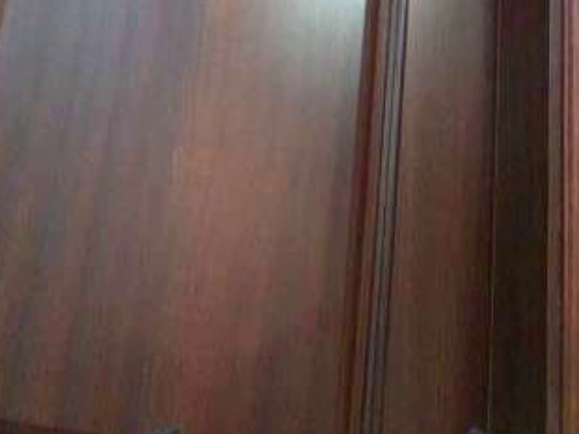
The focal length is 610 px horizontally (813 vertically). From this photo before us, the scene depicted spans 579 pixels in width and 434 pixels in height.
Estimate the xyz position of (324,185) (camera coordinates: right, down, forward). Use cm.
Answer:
(3.8, -2.3, 61.9)

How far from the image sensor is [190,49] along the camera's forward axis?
2.030 feet

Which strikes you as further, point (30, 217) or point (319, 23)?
point (319, 23)

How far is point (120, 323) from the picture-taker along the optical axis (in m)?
0.55

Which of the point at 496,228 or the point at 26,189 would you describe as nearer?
the point at 26,189

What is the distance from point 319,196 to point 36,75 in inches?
11.22

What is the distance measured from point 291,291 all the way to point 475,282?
19.6cm

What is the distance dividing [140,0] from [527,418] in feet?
1.56

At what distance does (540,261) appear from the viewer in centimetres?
55.8

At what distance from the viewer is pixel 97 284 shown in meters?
0.55

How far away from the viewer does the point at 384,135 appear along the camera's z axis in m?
0.64

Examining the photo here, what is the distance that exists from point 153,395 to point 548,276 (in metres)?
0.36

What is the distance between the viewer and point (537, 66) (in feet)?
2.01

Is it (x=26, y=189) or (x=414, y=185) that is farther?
(x=414, y=185)

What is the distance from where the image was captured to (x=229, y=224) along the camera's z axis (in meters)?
0.59

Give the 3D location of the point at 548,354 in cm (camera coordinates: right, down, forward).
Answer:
(22.9, 9.1, 52.8)

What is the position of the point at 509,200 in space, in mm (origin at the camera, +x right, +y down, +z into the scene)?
(228, -12, 624)

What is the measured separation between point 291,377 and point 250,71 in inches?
9.26

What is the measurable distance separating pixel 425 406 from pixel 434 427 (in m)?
0.02

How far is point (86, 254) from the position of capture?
55.7 cm

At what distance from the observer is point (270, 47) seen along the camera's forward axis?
2.090ft
